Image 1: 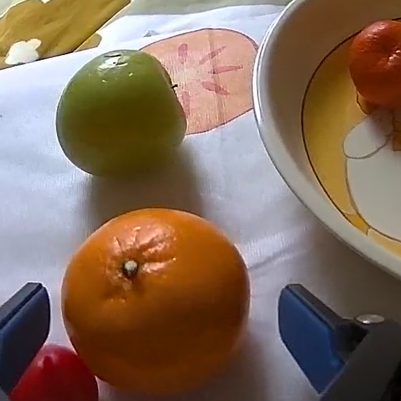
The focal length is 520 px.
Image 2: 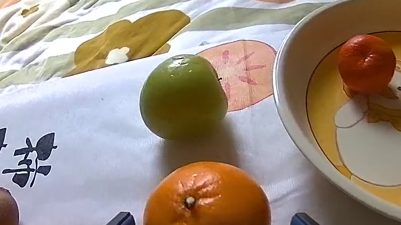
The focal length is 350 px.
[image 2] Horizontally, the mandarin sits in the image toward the right.
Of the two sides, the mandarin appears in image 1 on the right.
